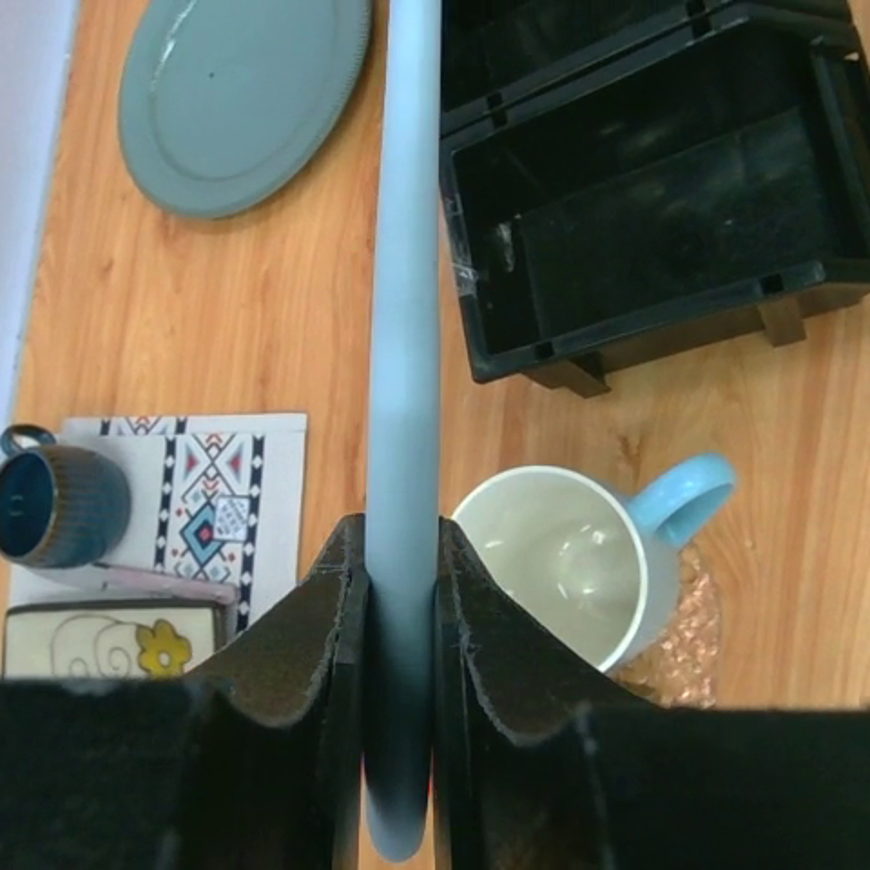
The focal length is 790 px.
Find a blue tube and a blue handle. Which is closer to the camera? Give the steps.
Blue tube: at (403, 357), depth ≈ 10.3 cm
Blue handle: at (675, 506), depth ≈ 27.3 cm
Depths: 10.3 < 27.3
Answer: blue tube
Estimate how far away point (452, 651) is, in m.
0.089
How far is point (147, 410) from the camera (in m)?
0.555
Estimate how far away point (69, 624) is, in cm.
53.8
